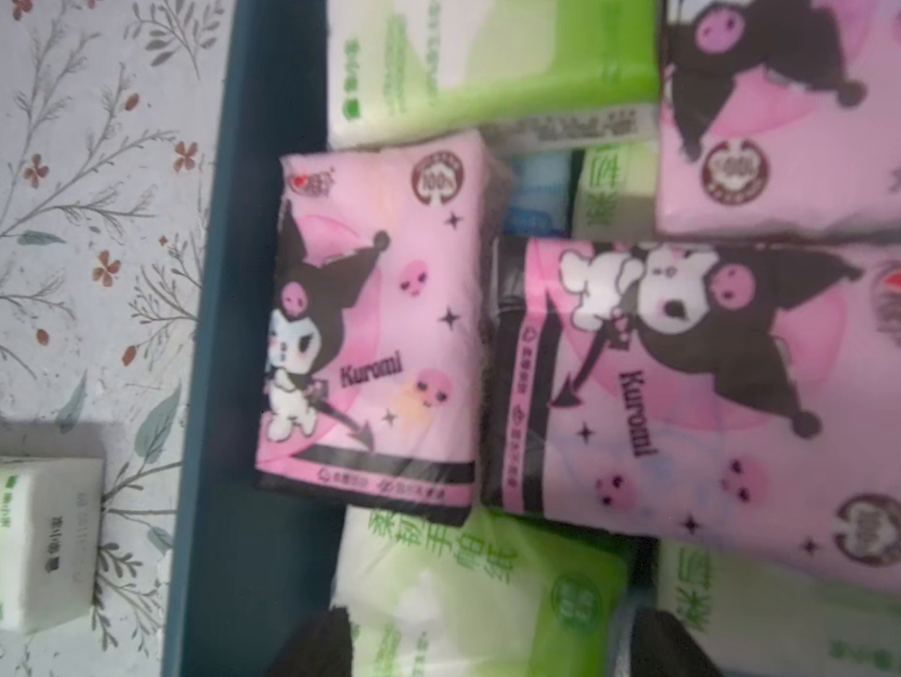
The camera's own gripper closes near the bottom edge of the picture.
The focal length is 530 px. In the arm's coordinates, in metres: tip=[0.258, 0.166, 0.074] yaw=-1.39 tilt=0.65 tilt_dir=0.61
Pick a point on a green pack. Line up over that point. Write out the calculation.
Green pack: at (476, 668)
Going straight down, the gripper lands at: (530, 590)
Error right in the picture: about -0.012 m
Error up in the picture: about -0.017 m
Picture right, in the arm's axes = (cos(yaw), sin(yaw)) = (cos(-1.39), sin(-1.39)) = (0.180, -0.984)
Picture up, in the arm's axes = (-sin(yaw), cos(yaw)) = (0.984, 0.180)
Move = error right * picture right + error up * picture up = -0.012 * (0.180, -0.984) + (-0.017) * (0.984, 0.180) = (-0.019, 0.009) m
Goal = tip + move = (0.258, 0.166) + (-0.019, 0.009) = (0.239, 0.175) m
Length of the move = sqrt((-0.019)^2 + 0.009^2) = 0.021 m
Lined up before moving (within 0.02 m)? 0.021 >= 0.02, so no
